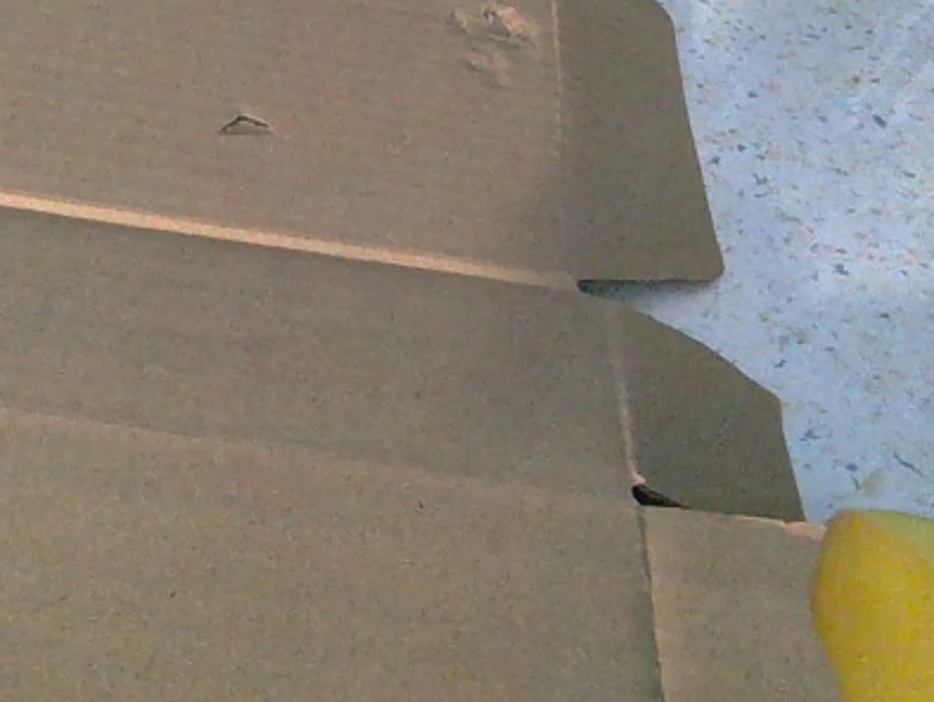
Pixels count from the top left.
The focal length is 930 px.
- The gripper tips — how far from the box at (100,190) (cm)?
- 13.0 cm
